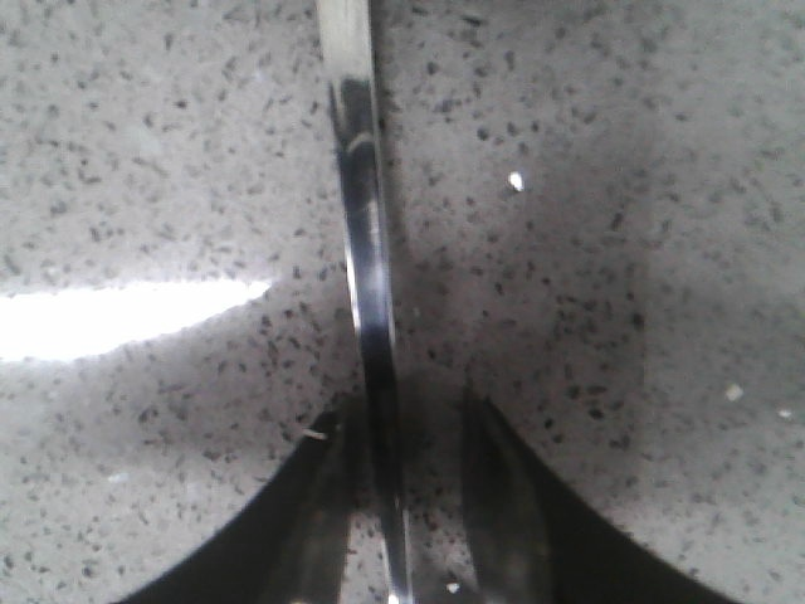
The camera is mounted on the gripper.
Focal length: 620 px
- Is the slim shiny metal handle seen at x=359, y=190 within a radius of 24 millimetres around the gripper fingertips? True or false?
- false
